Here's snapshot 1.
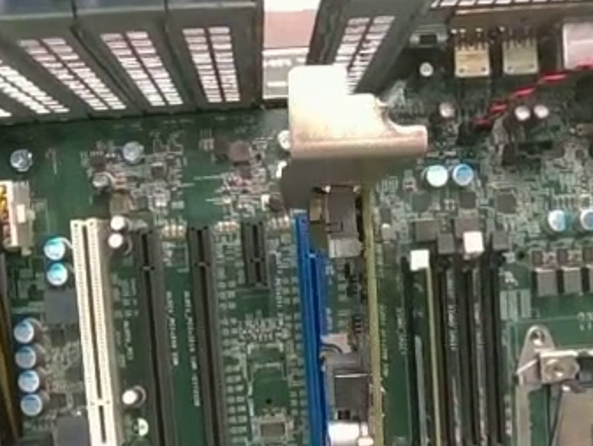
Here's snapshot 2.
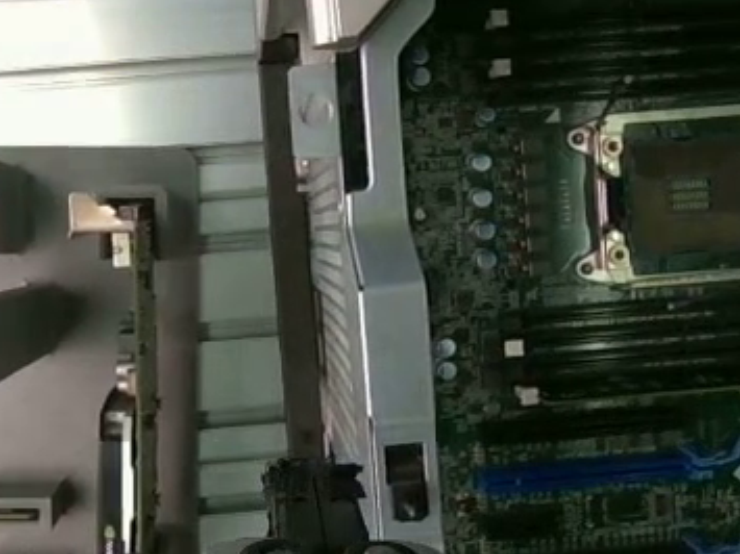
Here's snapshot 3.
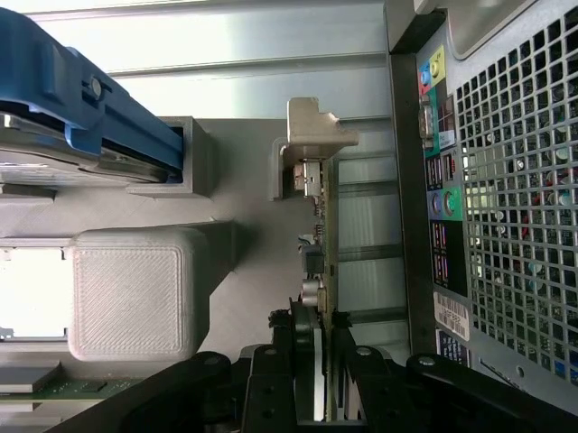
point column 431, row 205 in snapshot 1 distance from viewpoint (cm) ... 26.9
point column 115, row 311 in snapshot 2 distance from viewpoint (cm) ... 35.4
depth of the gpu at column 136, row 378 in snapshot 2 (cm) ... 28.1
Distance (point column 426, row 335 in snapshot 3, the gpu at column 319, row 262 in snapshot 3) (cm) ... 10.2
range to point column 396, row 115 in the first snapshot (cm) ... 27.1
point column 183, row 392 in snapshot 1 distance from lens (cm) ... 26.0
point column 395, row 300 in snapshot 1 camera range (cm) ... 26.6
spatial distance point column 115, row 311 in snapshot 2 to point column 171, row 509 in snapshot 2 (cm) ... 9.2
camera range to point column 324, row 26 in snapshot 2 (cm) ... 20.8
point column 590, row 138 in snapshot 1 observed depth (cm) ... 27.3
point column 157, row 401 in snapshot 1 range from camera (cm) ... 25.8
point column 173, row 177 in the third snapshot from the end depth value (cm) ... 26.5
